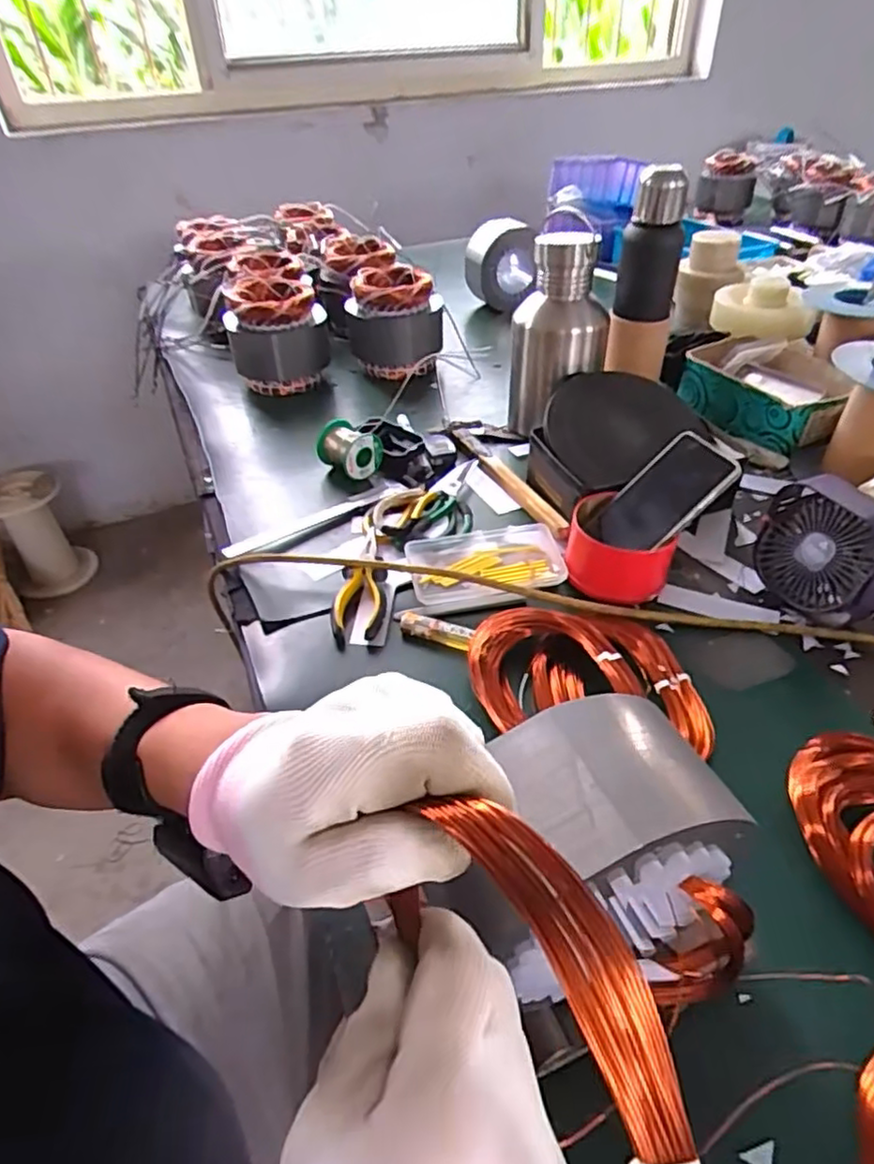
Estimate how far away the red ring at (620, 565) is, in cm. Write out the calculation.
Endpoints: (612, 493), (612, 604)
Actual size ~ 11.1 cm
Apparent size = 604 - 493 = 111 px
Focal length ~ 660 px
Depth = focal length * actual size / apparent size = 660 * 11.1 / 111 = 66.0 cm
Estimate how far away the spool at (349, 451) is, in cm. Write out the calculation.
Endpoints: (321, 432), (379, 468)
Actual size ~ 8.7 cm
Apparent size = sqrt((379 - 321)**2 + (468 - 432)**2) = 68 px
Depth = focal length * actual size / apparent size = 660 * 8.7 / 68 = 84.4 cm
